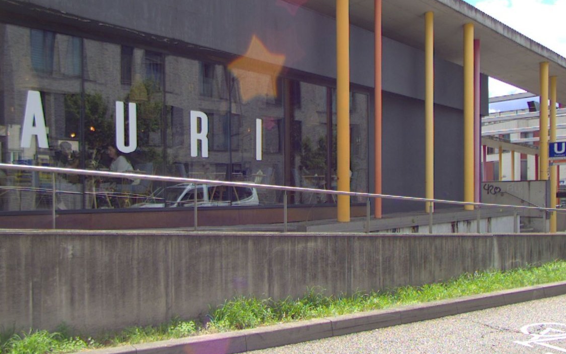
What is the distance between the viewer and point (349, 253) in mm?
6474

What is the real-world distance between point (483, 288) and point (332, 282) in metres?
2.02

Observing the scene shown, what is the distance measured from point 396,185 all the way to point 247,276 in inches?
387

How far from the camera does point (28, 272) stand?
4213 millimetres

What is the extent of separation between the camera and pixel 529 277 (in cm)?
780

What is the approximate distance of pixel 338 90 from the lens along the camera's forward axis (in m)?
11.1

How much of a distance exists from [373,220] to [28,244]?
28.3ft

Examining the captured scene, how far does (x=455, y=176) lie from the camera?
16.9 meters

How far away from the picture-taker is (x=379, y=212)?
42.6 feet

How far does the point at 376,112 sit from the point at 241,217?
4.37 meters

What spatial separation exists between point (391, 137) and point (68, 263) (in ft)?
37.2

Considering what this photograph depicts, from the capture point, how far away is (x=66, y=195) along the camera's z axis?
818 cm

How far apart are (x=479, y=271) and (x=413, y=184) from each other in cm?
742

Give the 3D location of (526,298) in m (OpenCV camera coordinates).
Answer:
(3.26, 1.58, 6.85)

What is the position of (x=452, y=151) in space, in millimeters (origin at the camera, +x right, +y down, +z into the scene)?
(5527, -768, 16755)

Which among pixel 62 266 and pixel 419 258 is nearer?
pixel 62 266

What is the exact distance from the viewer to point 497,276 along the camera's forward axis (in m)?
7.83

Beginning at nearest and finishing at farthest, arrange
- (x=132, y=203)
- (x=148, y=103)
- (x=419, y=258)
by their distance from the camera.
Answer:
1. (x=419, y=258)
2. (x=132, y=203)
3. (x=148, y=103)

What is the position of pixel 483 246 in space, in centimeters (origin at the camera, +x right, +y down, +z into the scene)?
(336, 113, 856)

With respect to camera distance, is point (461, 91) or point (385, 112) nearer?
point (385, 112)

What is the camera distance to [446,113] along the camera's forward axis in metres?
16.7

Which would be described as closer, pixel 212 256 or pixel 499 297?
pixel 212 256

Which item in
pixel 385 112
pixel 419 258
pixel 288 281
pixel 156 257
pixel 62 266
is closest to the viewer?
pixel 62 266
